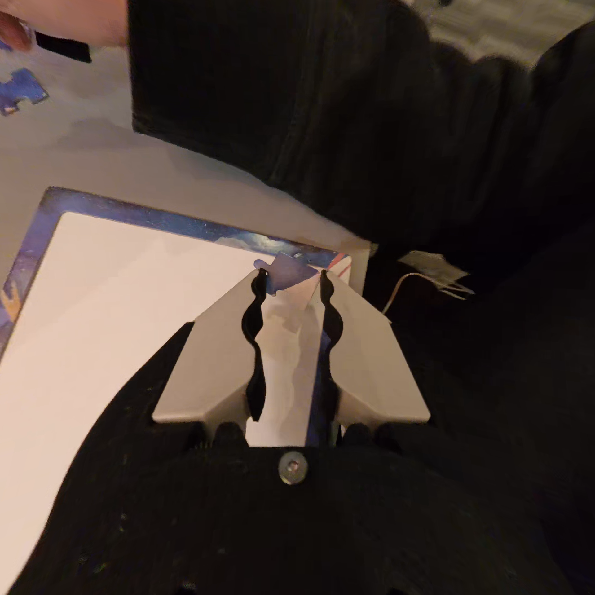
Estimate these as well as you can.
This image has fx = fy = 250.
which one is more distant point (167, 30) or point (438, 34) Point (438, 34).
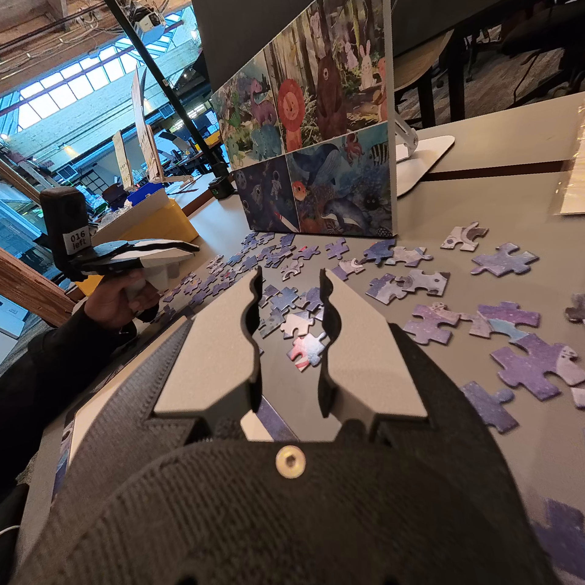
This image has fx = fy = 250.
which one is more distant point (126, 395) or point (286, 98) Point (286, 98).
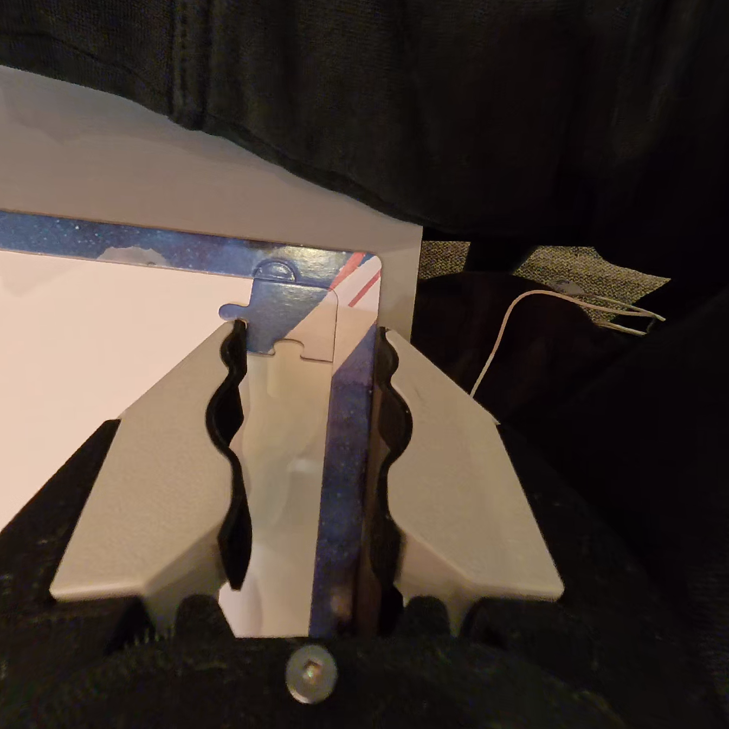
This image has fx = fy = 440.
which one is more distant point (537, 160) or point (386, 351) Point (537, 160).
